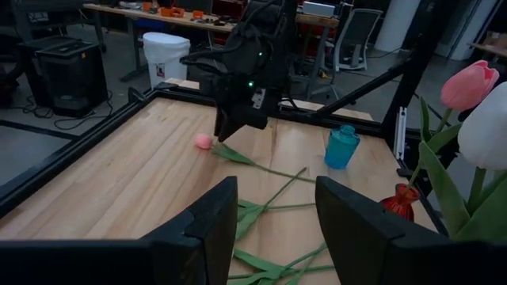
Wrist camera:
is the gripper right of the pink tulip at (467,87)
Nope

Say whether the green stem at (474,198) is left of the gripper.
Nope

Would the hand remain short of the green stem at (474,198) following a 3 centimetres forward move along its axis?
Yep

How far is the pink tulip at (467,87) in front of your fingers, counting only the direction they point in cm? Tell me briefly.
15.4 centimetres forward.

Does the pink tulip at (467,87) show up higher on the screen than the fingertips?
Yep.

